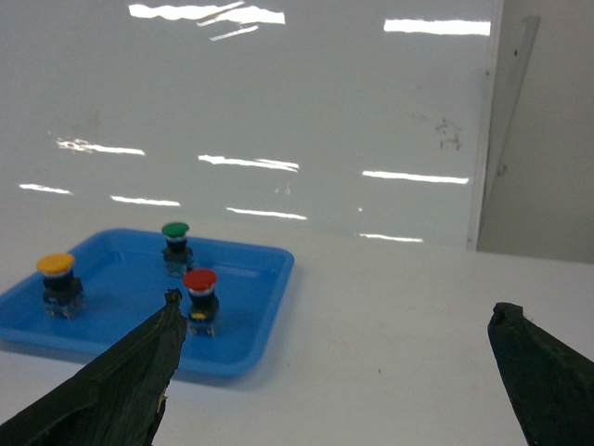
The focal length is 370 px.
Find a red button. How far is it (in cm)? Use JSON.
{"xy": [200, 279], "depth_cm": 42.1}
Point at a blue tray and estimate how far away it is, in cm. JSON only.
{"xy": [118, 267], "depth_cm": 57.1}
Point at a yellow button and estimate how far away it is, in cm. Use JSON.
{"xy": [57, 264], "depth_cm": 43.2}
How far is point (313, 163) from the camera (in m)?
0.747
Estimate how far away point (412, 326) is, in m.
0.496
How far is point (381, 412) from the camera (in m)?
0.377
